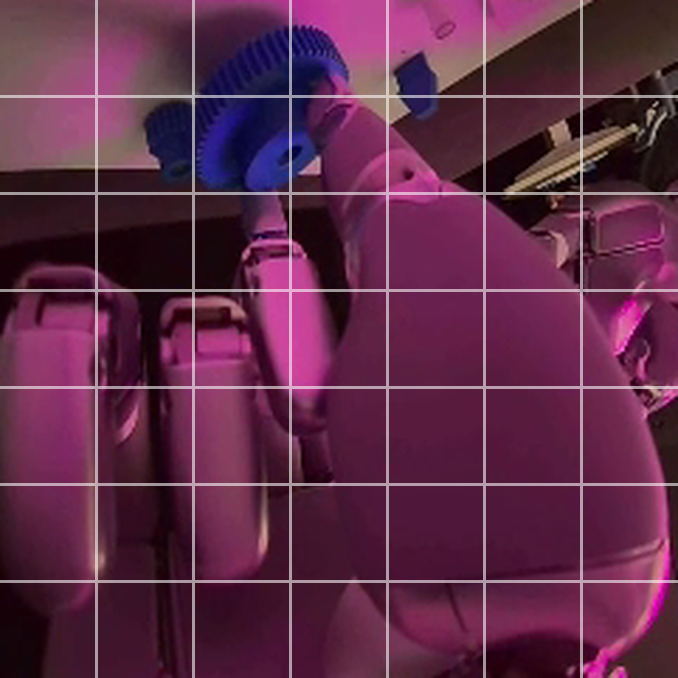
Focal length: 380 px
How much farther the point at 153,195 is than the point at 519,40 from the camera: 40 mm.
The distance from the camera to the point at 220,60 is 123 mm.
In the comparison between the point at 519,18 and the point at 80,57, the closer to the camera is the point at 80,57.
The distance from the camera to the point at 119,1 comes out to 78 mm.
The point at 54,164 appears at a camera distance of 129 mm.
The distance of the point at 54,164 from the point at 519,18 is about 229 mm.
